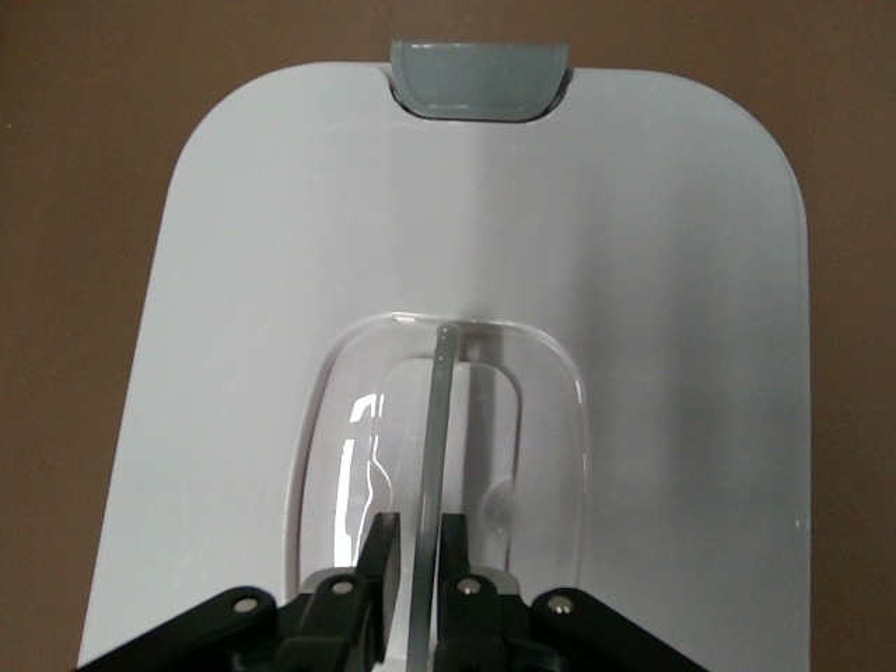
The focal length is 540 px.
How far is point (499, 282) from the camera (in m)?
0.233
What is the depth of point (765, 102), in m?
0.268
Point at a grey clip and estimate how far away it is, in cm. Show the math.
Location: (468, 83)
Endpoints: (394, 79), (562, 84)
Span in pixels = sqrt((562 - 394)^2 + (84 - 79)^2) = 168 px
Physical span ≈ 7.5 cm
Depth = focal length * physical span / span in pixels = 540 * 7.5 / 168 = 24.1 cm
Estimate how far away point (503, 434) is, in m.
0.215
